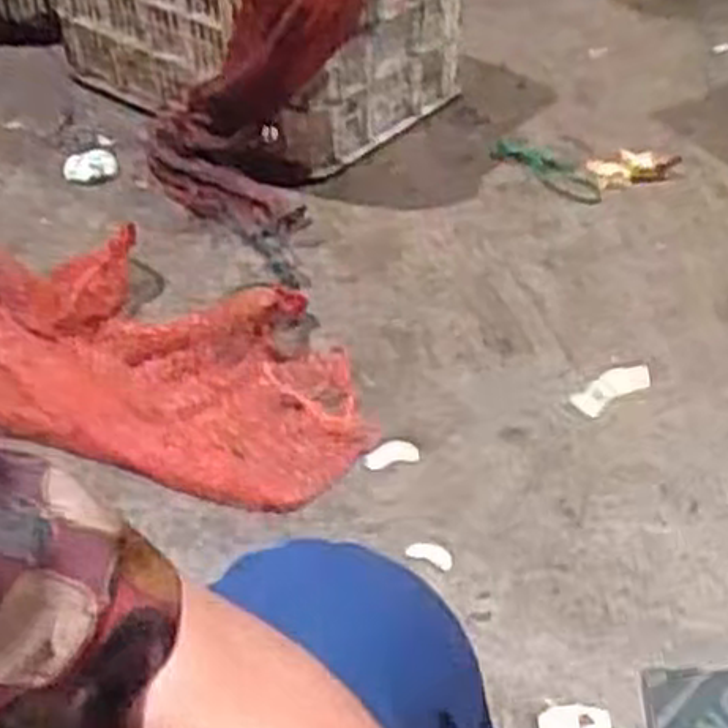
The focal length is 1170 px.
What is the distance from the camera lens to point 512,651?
37.40 inches

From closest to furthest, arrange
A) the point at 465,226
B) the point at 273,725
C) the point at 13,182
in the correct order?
the point at 273,725 < the point at 465,226 < the point at 13,182

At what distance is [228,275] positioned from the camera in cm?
138.6

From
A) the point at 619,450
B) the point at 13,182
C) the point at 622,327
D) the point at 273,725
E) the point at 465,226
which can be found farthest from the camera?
the point at 13,182

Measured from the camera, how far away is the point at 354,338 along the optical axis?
1.245 meters

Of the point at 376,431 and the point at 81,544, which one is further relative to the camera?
the point at 376,431

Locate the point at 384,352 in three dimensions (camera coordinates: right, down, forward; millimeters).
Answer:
(22, -12, 1239)

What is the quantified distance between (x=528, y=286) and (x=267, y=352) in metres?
0.293

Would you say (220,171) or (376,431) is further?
(220,171)

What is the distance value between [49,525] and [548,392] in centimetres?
87.9

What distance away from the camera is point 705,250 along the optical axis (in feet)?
4.248

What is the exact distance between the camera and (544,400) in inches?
45.21

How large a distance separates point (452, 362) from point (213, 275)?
0.335 m

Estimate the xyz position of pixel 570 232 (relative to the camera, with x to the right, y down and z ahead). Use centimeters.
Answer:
(24.7, -15.6, 138.8)

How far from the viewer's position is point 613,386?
115.4 centimetres

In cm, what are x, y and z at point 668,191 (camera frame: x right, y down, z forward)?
(37.0, -20.9, 141.1)

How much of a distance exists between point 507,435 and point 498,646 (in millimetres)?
233

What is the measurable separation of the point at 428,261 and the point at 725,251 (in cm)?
33.3

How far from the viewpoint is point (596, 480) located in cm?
107.6

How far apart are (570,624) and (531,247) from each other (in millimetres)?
476

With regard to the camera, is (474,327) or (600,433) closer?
(600,433)

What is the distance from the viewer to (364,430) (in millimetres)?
1121

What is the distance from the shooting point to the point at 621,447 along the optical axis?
3.619 feet
